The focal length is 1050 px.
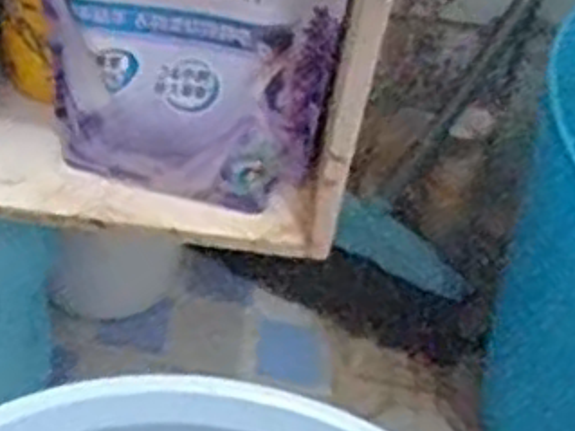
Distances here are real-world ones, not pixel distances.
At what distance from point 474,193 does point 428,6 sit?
0.180m

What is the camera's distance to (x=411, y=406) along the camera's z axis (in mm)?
978

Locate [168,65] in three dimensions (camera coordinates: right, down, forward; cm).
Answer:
(-6.2, -7.8, 54.4)

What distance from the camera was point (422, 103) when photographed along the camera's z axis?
1.054 m

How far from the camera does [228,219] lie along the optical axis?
1.983 feet

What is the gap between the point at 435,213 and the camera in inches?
38.86

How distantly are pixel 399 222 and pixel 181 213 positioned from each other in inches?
16.49

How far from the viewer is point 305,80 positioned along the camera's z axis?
0.570 metres

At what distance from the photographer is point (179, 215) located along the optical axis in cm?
60.3

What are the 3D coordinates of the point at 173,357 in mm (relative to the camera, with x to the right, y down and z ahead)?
(-103, 129, 954)

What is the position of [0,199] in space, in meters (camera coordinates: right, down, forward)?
(-0.167, -0.009, 0.599)

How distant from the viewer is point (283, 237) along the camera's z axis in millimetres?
600

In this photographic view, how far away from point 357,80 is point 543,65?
1.724 feet

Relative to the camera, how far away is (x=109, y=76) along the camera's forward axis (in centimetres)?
55.1

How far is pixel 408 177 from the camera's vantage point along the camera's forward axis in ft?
3.207
